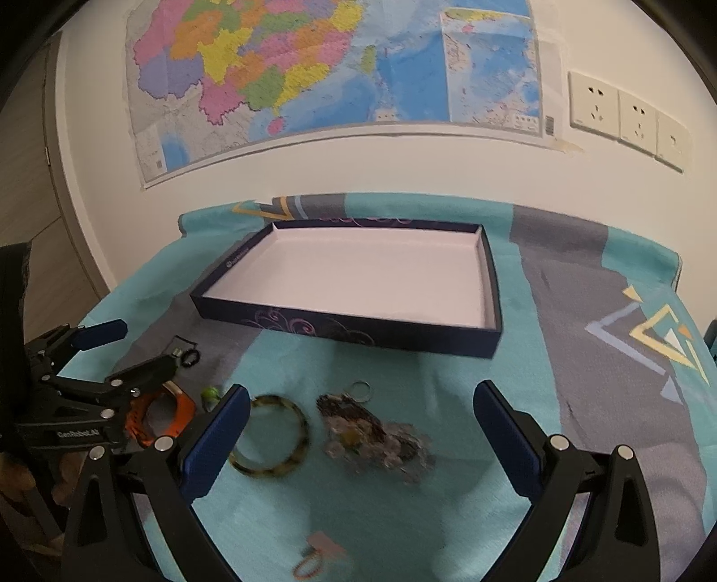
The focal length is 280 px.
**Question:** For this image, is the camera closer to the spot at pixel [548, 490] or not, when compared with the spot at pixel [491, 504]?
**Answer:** Yes.

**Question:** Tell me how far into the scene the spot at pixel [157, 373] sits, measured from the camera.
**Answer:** Looks like 131 mm.

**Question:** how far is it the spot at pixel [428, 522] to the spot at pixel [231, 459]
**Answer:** I'd say 126 mm.

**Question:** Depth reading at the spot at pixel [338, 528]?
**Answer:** It's roughly 113 mm from the lens.

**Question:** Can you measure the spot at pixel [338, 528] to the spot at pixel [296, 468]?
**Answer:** The distance is about 46 mm.

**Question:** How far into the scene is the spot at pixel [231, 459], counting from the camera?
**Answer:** 146 mm or so.

